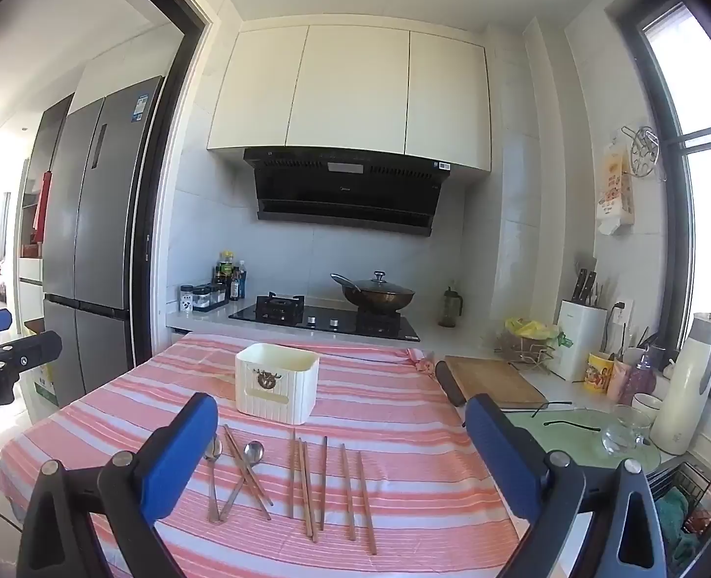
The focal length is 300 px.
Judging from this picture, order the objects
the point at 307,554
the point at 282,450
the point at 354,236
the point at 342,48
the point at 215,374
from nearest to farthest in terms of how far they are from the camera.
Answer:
the point at 307,554
the point at 282,450
the point at 215,374
the point at 342,48
the point at 354,236

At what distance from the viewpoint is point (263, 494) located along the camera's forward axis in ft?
1.149

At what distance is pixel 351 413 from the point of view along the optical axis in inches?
25.13

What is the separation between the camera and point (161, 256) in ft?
3.150

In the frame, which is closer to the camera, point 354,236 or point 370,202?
point 370,202

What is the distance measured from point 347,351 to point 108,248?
3.532 ft

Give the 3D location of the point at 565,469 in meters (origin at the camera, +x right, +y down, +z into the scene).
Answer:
(0.062, 0.050, 0.059)

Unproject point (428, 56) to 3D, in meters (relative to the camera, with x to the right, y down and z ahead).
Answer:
(0.358, -1.096, 1.081)

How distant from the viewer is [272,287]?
5.223ft

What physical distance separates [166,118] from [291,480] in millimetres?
1251

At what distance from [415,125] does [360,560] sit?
1.359 meters

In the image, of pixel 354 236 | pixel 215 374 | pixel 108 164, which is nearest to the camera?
pixel 215 374

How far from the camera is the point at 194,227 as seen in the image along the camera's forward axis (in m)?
1.185

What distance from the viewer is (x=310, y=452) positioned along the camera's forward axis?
477 mm

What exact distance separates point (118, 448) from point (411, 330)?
1.118m

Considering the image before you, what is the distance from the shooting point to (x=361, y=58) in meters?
1.090

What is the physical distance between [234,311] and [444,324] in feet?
3.268

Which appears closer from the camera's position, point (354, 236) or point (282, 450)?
point (282, 450)

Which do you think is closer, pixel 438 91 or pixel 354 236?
pixel 438 91

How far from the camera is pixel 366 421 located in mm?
608

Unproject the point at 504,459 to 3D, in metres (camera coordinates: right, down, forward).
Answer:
(0.049, 0.054, 0.077)

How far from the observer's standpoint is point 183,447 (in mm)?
76

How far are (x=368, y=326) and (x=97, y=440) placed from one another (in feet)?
3.376
